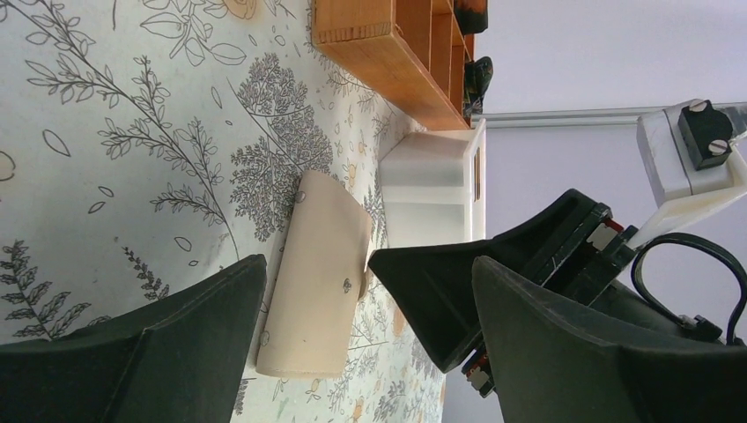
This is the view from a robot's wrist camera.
**Question:** how far left-right is the tan card holder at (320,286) relative to the hand
In inches, please.
**Answer:** left 1.1

**Question:** What forward distance along the approach axis separates the fingertips from the tan card holder? In inches, please. Just the number.
**Answer:** 0.8

